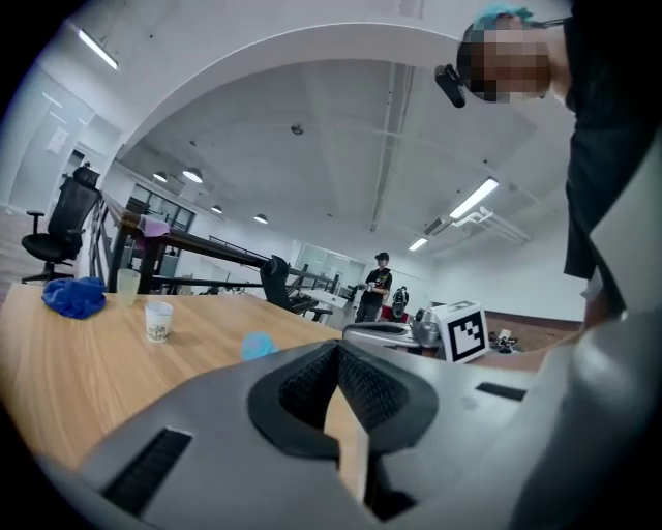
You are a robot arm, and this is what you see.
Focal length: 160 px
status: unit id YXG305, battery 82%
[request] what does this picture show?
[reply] a wide-angle view over a gripper at a wooden table with cups and blue crumpled items, in a big white room with a couple of people.
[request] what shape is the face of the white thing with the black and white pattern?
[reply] roughly square
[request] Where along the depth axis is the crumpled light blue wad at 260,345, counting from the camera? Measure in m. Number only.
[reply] 0.42
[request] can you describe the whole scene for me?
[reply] a grey gripper with dark textured fingers sits in front of a light wood table holding a paper cup, a clear cup and some blue crumpled things. a person in dark clothes leans in on the right, and another stands further back near some office chairs. the room is large and white with ceiling lights.
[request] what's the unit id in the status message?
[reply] YXG305
